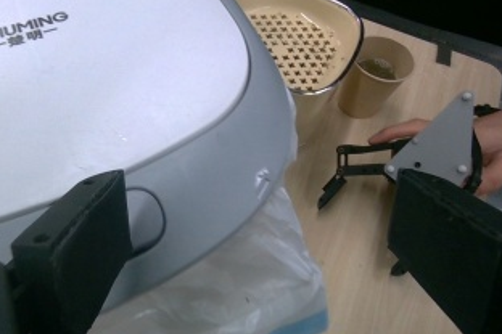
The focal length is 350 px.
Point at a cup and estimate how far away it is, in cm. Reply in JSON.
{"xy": [382, 66], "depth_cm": 42.9}
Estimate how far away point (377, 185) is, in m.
0.405
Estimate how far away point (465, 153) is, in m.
0.261
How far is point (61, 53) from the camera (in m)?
0.141
